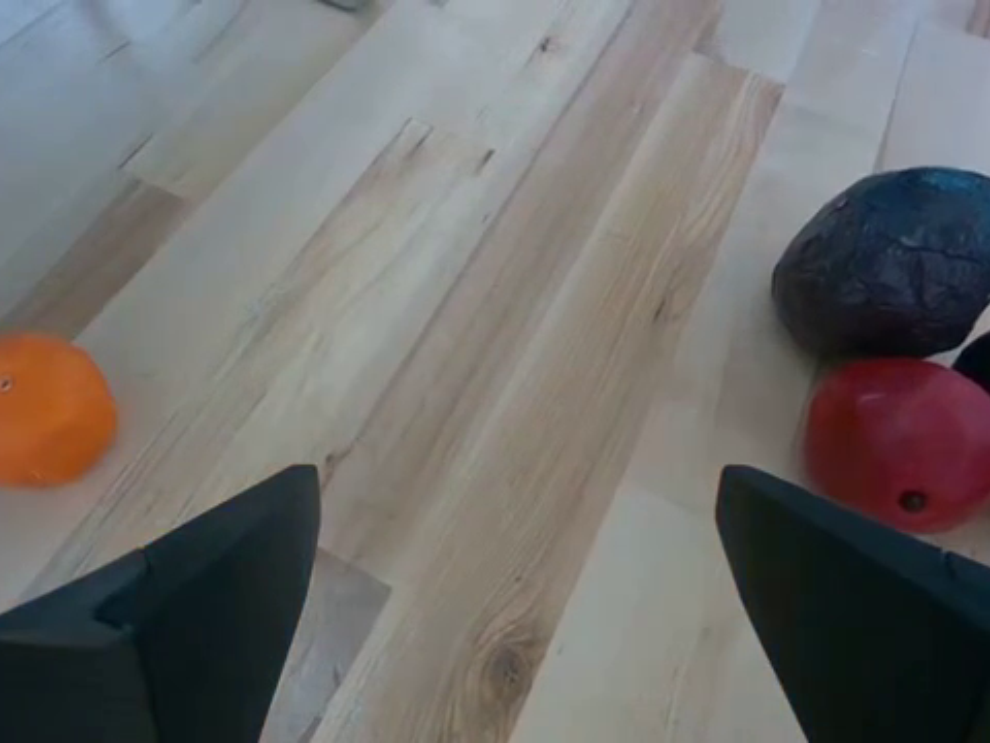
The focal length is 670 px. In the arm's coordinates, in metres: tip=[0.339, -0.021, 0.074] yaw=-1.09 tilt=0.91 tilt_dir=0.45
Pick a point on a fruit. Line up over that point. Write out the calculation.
Fruit: pixel (908, 444)
Going straight down, the gripper lands at: (497, 616)
Offset right in the image ≈ 0.101 m
Offset up in the image ≈ 0.032 m
Image right, in the arm's axes = (cos(yaw), sin(yaw)) = (cos(-1.09), sin(-1.09)) = (0.462, -0.887)
Image up, in the arm's axes = (-sin(yaw), cos(yaw)) = (0.887, 0.462)
Move = offset right × image right + offset up × image up = 0.101 × (0.462, -0.887) + 0.032 × (0.887, 0.462) = (0.075, -0.075) m
New position = tip + move = (0.339, -0.021) + (0.075, -0.075) = (0.414, -0.096) m
Distance to move = √(0.075² + (-0.075)²) = 0.106 m
Lined up to begin with (within 0.02 m)? 0.106 ≥ 0.02, so no
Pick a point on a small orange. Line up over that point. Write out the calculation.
Small orange: pixel (27, 409)
Going straight down, the gripper lands at: (497, 616)
Offset right in the image ≈ -0.127 m
Offset up in the image ≈ 0.045 m
Image right, in the arm's axes = (cos(yaw), sin(yaw)) = (cos(-1.09), sin(-1.09)) = (0.462, -0.887)
Image up, in the arm's axes = (-sin(yaw), cos(yaw)) = (0.887, 0.462)
Move = offset right × image right + offset up × image up = -0.127 × (0.462, -0.887) + 0.045 × (0.887, 0.462) = (-0.019, 0.133) m
New position = tip + move = (0.339, -0.021) + (-0.019, 0.133) = (0.320, 0.112) m
Distance to move = √((-0.019)² + 0.133²) = 0.134 m
Lined up to begin with (within 0.02 m)? 0.134 ≥ 0.02, so no
